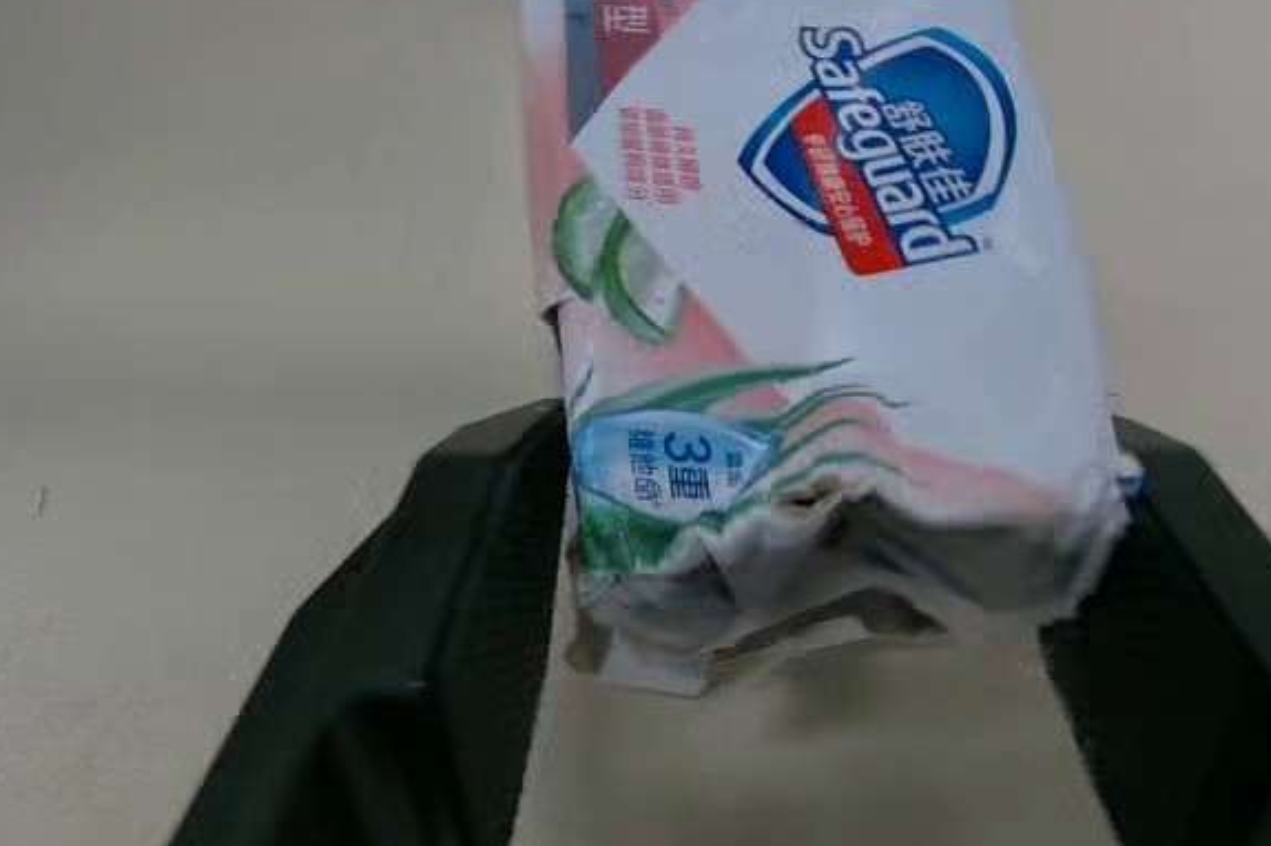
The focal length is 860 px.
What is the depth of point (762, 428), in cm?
7.4
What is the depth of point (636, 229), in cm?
8.7
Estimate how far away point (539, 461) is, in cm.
8.4
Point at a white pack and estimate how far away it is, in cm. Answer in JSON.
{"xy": [811, 266], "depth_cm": 8.3}
